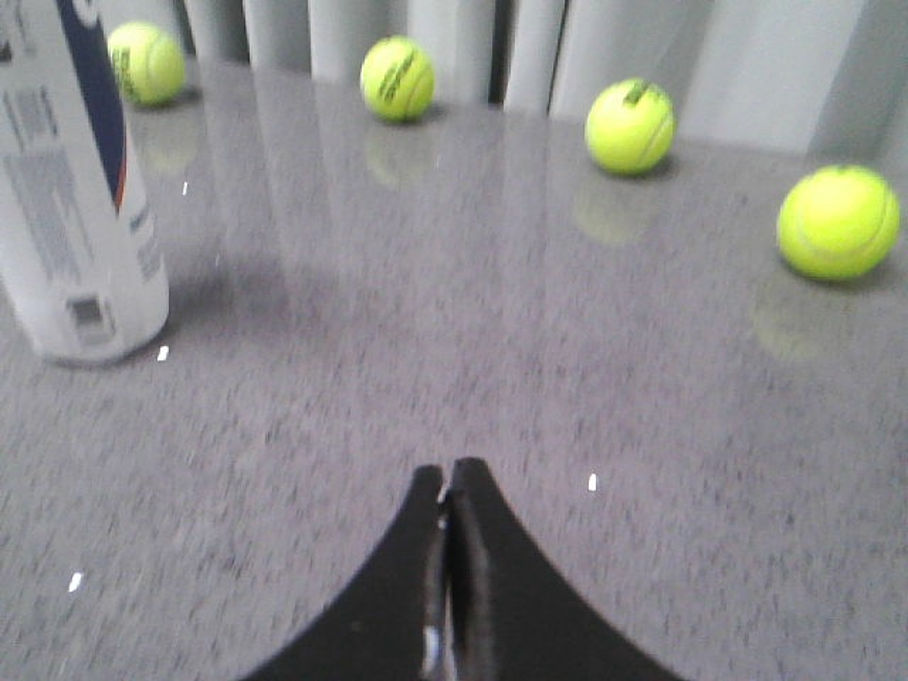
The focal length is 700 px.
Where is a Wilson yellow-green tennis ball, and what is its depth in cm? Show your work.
Location: (837, 230)
Edge pixels: (838, 166), (838, 278)
Apparent size = 278 - 166 = 112 px
Physical size ≈ 6.7 cm
Distance from the camera = focal length × physical size / apparent size = 700 × 6.7 / 112 = 41.9 cm
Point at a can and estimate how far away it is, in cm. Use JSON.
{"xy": [82, 273], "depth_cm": 33.4}
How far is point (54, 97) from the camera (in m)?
0.29
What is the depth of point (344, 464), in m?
0.31
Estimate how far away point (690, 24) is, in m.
0.60
